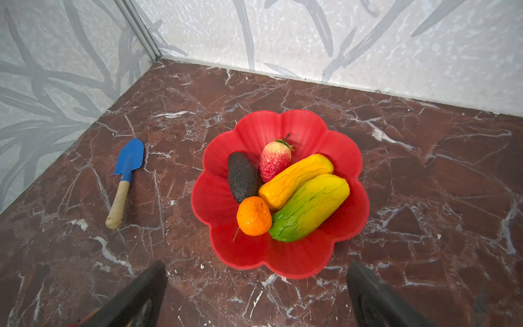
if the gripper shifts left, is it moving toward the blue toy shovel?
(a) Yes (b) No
a
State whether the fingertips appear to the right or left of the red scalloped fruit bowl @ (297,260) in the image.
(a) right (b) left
b
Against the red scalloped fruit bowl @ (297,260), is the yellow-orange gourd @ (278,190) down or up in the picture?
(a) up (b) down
a
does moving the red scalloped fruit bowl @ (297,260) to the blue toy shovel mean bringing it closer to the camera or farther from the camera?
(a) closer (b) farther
b
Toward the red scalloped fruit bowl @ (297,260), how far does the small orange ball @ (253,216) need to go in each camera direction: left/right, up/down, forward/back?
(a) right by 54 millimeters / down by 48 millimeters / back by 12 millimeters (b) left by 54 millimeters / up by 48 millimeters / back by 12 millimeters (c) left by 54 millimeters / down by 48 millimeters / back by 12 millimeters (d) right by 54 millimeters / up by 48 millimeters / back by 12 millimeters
a
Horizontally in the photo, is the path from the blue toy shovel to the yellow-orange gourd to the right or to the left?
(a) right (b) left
a
